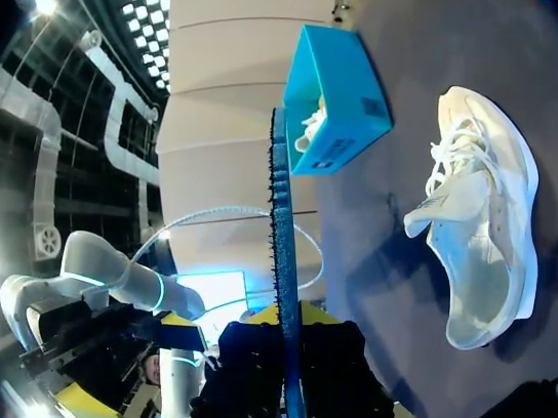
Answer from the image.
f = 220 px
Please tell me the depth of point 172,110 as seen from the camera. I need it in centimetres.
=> 183.7
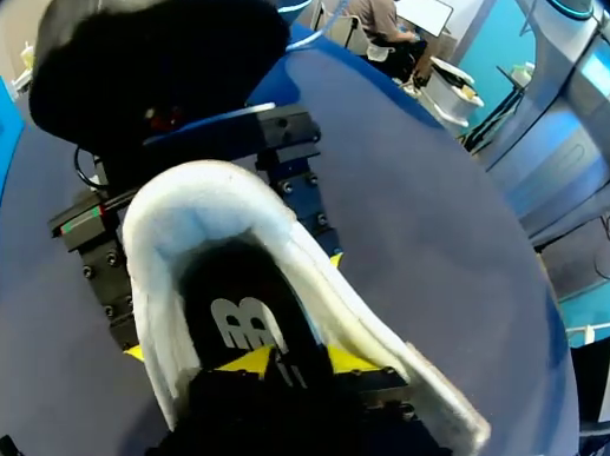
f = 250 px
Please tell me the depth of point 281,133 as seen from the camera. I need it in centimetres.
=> 10.0
